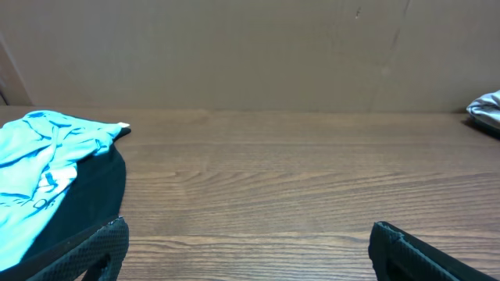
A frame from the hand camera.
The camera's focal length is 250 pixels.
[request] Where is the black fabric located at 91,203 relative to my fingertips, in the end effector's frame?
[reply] left: 20.6 cm / down: 14.2 cm / forward: 18.4 cm
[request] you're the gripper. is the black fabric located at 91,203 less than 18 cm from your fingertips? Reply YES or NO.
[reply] NO
